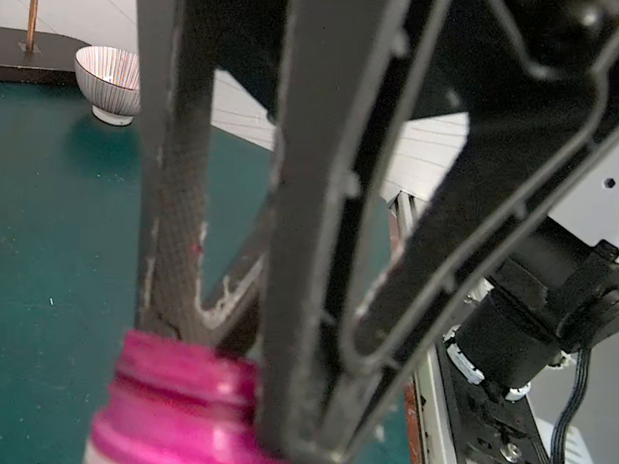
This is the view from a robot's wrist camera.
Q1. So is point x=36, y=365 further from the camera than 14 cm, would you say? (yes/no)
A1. yes

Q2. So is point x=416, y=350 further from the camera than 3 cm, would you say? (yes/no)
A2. yes

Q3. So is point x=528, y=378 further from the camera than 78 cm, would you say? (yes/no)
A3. no

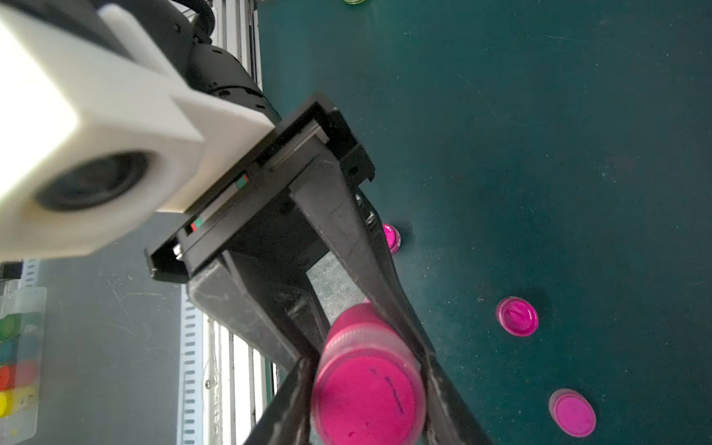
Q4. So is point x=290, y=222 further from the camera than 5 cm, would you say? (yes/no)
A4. yes

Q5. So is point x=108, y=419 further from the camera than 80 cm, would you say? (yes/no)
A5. no

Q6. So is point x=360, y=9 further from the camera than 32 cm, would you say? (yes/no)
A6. yes

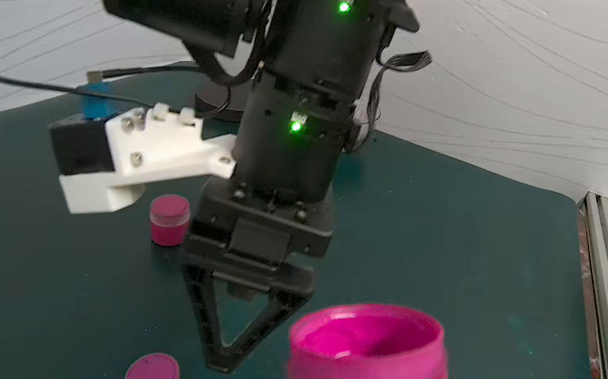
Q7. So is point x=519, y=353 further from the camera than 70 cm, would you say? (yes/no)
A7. no

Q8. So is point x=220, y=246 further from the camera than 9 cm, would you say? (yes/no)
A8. yes

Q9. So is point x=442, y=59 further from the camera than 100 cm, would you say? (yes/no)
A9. no

